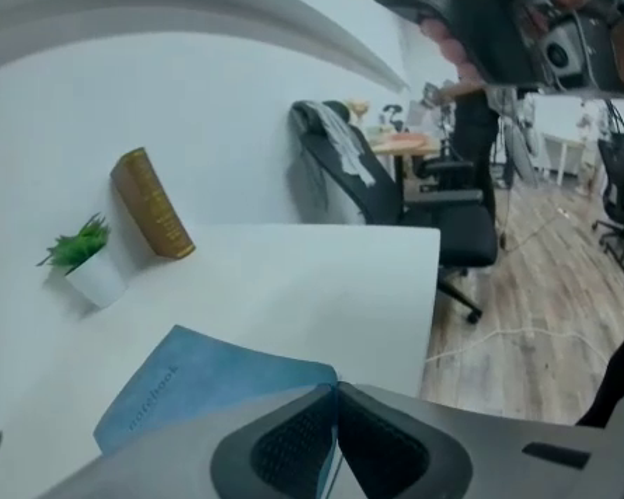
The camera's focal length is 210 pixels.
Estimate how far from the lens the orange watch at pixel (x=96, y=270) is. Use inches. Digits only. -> not in view
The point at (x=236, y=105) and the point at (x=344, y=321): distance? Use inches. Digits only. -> 30.9
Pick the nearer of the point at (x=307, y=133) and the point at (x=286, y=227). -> point at (x=286, y=227)
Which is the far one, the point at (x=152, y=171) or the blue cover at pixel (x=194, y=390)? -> point at (x=152, y=171)
